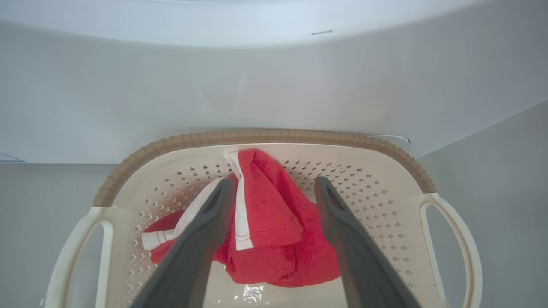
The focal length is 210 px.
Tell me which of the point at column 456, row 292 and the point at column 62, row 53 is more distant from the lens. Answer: The point at column 456, row 292
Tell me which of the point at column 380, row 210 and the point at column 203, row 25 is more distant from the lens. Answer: The point at column 380, row 210
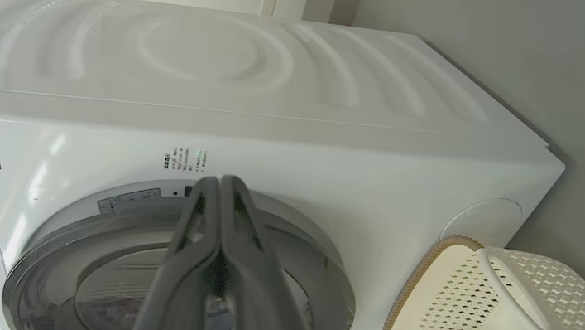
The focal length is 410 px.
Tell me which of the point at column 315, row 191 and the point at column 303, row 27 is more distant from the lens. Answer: The point at column 303, row 27
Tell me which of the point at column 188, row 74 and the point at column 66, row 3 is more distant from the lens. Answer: The point at column 66, row 3
